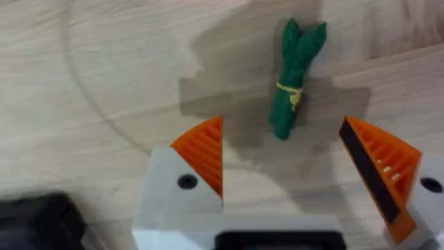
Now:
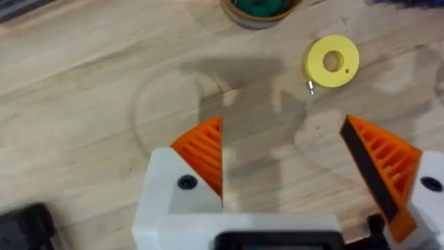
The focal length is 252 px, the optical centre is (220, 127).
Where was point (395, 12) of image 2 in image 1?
out of view
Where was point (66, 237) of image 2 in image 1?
[104, 237]
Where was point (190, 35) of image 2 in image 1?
out of view
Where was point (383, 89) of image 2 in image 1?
out of view
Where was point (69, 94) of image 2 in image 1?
out of view
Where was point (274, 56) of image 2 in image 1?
out of view
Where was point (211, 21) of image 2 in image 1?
out of view
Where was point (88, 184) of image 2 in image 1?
[133, 170]
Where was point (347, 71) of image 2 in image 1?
out of view
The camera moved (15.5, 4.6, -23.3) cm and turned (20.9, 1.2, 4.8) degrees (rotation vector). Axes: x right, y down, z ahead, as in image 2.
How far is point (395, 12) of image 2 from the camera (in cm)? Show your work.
In image 1: out of view, so can't triangulate
Depth ~ 46.5 cm
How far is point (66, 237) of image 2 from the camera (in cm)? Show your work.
In image 1: (104, 237)
Lens distortion: small
Without the rotation = (104, 237) rotated by (-20.9, -1.2, -4.8) degrees = (79, 391)
Shift in y = 391 - 237 = 154 px
Pixels from centre = 391 - 127 = 264 px
Depth = (focal length * move down - pixels from centre * move ahead) / shift = (252 * 4.6 - 264 * (-23.3)) / 154 = (1159.2 - (-6151.2)) / 154 = 7310.4 / 154 = 47.5 cm
